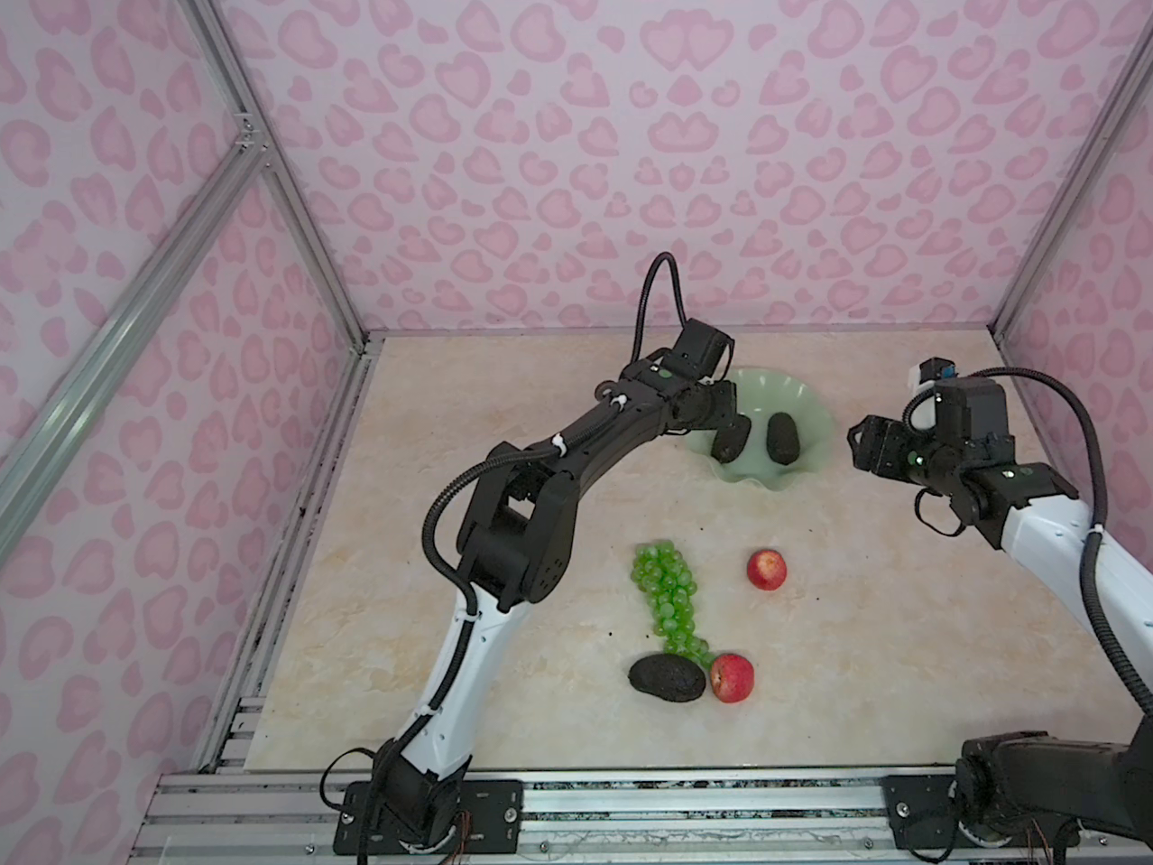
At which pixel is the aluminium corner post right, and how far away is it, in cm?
(1132, 81), 89.1 cm
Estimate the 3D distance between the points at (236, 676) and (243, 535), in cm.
18.5
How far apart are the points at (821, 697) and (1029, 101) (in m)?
0.850
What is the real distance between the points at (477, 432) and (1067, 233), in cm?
98.9
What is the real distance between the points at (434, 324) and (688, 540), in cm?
63.9
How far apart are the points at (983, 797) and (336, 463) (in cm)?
97.2
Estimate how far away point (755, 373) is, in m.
1.086
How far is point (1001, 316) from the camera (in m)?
1.228
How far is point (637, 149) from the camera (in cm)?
100.4
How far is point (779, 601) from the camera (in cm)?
91.1
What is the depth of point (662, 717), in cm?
81.7
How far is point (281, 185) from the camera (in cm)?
100.3
